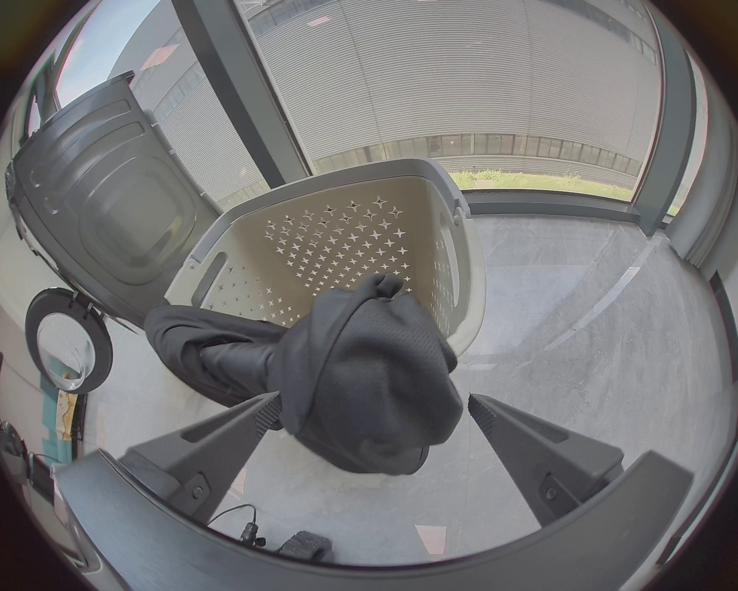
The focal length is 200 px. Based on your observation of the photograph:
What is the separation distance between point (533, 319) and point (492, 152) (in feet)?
1.703

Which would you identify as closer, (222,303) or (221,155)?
(222,303)

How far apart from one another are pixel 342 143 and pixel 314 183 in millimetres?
427

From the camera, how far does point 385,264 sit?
0.379m

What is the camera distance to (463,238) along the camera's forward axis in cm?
13.5

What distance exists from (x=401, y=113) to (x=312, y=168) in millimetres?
347

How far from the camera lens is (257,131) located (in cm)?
39.8

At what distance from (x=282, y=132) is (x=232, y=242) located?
44.4 cm

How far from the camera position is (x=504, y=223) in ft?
1.879

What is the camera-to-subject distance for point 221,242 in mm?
292

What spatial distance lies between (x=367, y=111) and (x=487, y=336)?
68.5 cm

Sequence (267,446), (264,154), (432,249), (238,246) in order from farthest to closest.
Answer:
(264,154), (267,446), (238,246), (432,249)

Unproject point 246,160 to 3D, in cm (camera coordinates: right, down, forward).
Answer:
(-44.0, -47.9, 55.9)

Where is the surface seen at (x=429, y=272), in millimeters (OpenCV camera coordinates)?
(99, -37, 321)

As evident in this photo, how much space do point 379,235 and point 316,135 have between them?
0.496m

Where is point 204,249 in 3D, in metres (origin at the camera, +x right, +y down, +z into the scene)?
(-0.272, -0.074, 0.267)

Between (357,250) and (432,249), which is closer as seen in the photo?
(432,249)

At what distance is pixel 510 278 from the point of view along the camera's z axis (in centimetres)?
46.5

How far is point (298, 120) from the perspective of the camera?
0.480 m

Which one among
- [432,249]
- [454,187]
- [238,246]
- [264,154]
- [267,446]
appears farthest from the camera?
[264,154]

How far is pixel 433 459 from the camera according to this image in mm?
302

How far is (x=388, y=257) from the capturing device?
1.189 feet
